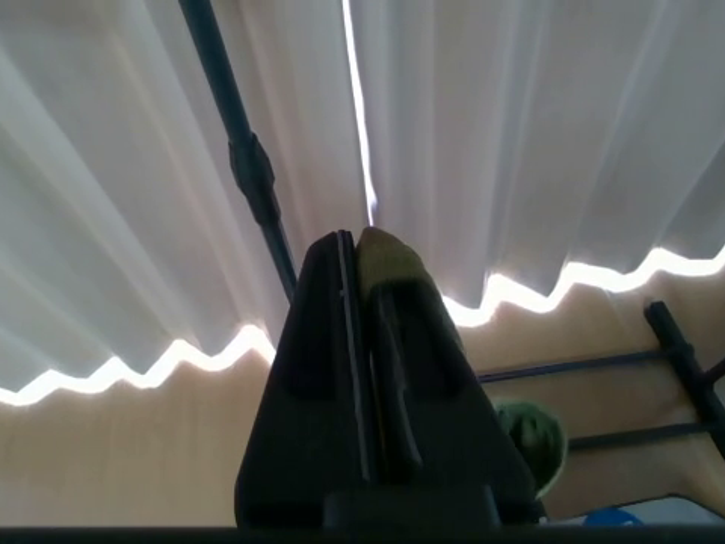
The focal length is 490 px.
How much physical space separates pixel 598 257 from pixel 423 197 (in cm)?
49.8

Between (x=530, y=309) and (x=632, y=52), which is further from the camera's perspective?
(x=530, y=309)

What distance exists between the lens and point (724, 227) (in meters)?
1.132

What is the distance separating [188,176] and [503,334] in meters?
0.815

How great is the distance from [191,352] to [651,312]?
3.607 ft

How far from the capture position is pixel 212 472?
1083 millimetres

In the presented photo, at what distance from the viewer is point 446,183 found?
33.79 inches

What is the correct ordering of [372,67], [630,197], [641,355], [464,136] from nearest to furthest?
[372,67] → [464,136] → [630,197] → [641,355]

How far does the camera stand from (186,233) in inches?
33.05

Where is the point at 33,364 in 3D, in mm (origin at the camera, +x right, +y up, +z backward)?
(-792, -224, -1114)

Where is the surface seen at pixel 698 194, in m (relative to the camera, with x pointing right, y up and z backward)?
(0.643, 0.150, -1.012)

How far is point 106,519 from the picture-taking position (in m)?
1.043

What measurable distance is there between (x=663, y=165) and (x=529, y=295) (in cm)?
40.1

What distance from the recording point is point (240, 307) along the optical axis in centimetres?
110.0

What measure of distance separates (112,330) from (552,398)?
97.6 cm

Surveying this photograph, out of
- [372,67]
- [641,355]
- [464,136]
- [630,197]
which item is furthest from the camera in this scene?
[641,355]

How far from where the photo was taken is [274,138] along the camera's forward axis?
0.724m

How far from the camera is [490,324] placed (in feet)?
3.997

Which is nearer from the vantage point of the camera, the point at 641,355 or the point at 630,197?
the point at 630,197

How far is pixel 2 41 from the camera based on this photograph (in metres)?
0.505

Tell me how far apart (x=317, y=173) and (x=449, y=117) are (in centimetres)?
21.5

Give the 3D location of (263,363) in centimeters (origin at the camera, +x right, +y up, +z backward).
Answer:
(-25.2, -22.8, -122.0)

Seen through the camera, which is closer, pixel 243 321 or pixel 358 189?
pixel 358 189
